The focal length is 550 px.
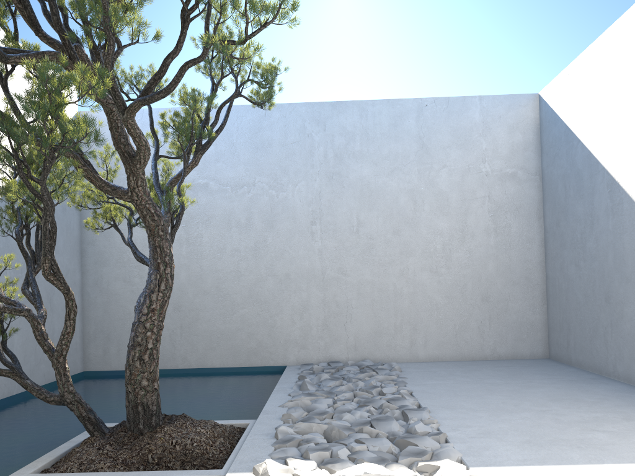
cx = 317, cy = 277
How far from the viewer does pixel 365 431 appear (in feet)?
9.50

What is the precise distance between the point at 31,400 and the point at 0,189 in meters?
2.10

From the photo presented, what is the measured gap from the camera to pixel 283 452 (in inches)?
104

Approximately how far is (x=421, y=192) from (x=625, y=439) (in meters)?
3.46

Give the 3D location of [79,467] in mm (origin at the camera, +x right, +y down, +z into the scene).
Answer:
(-1111, 885, 2563)

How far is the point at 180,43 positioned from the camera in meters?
2.13

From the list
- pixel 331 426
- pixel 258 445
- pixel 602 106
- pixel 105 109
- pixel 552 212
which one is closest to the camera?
pixel 105 109

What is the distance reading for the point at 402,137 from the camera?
18.8 feet

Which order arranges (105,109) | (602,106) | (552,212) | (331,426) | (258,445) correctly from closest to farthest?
(105,109) < (258,445) < (331,426) < (602,106) < (552,212)

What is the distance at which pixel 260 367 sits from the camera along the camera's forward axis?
572 centimetres

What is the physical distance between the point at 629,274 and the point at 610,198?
0.65m

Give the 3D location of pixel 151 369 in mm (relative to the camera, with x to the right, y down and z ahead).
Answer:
(-826, 458, 2730)

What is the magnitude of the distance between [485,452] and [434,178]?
144 inches

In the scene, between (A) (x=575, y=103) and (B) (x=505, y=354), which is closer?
(A) (x=575, y=103)

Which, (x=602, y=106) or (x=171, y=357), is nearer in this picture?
(x=602, y=106)

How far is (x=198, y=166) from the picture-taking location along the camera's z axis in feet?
19.0

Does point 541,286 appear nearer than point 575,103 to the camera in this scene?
No

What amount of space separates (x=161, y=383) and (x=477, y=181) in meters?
3.75

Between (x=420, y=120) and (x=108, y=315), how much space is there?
386cm

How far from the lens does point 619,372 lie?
427 cm

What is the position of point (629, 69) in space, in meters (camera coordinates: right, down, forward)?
(2.28, -1.52, 4.00)

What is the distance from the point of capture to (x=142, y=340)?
2704mm

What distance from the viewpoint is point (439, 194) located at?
5708mm
